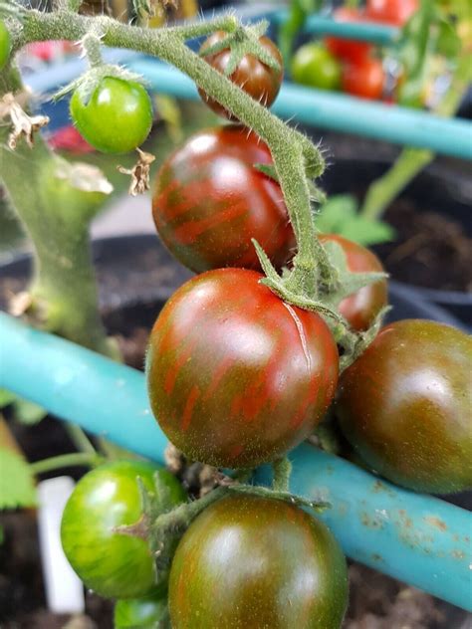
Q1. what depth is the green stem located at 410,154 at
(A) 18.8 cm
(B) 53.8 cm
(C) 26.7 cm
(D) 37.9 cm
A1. B

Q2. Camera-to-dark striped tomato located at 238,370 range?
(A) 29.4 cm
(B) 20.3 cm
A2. B

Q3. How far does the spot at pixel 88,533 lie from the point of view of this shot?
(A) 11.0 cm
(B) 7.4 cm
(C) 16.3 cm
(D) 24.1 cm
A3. D

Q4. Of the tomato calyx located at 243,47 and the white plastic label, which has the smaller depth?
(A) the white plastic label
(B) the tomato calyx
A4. B

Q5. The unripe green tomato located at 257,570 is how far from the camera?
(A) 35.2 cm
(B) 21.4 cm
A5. B

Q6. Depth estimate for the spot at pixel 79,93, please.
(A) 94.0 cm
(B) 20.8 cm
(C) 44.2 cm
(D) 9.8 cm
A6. B

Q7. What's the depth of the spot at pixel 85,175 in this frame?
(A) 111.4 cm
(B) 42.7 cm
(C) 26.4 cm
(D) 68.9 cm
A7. C

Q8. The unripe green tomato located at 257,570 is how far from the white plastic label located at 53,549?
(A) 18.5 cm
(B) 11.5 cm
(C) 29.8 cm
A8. B

